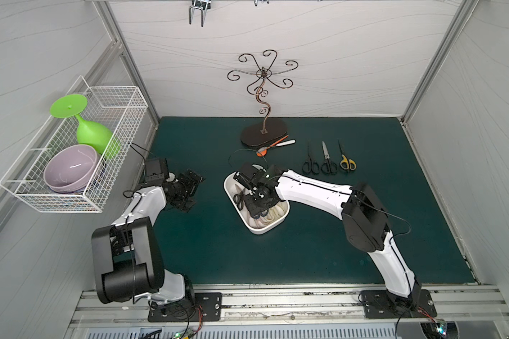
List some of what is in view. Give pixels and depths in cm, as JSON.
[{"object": "black handled steel scissors", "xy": [329, 166], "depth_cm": 105.8}, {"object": "bronze jewelry tree stand", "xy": [266, 132], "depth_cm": 116.9}]
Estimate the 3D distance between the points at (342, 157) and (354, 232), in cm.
59.2
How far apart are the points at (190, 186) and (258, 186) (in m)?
0.267
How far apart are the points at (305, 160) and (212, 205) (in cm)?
41.4
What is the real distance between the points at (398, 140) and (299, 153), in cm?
45.5
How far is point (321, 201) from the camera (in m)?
0.570
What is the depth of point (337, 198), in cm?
56.1
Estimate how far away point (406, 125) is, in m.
1.281
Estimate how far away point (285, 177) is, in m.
0.631
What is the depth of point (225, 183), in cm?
94.9
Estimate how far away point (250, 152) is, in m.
1.118
